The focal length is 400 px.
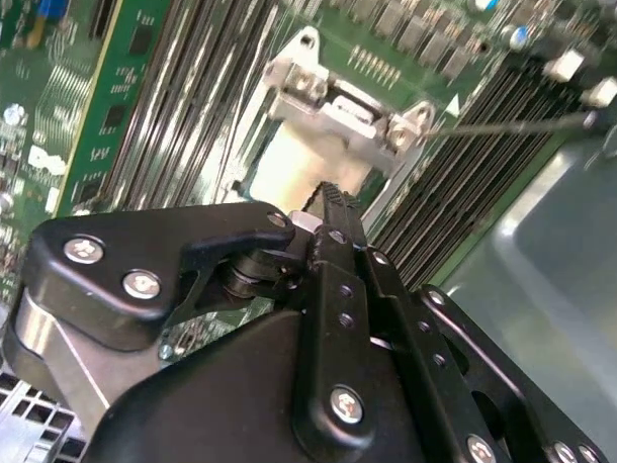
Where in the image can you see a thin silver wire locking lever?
(490, 129)

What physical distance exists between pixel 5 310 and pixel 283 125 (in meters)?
0.202

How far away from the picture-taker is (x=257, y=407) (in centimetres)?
6.2

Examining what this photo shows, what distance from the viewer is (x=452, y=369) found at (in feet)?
0.274

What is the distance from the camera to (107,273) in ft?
0.218

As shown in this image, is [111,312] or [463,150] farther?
[463,150]

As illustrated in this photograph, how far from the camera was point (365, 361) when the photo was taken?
0.074m

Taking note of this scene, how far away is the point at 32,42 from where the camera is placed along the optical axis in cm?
14.4

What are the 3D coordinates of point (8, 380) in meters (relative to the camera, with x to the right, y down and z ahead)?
(-0.185, 0.092, 0.243)

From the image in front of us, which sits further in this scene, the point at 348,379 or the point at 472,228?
the point at 472,228

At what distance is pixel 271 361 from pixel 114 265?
3.2cm

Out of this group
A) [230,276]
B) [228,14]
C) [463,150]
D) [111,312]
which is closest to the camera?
[111,312]

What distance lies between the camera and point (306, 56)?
0.155 metres

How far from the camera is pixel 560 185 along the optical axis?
17.5cm

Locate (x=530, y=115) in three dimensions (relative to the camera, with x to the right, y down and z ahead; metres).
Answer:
(0.093, -0.049, 0.168)

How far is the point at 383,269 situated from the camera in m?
0.120

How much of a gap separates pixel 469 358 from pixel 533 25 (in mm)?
130

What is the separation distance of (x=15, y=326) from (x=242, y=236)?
0.159 ft
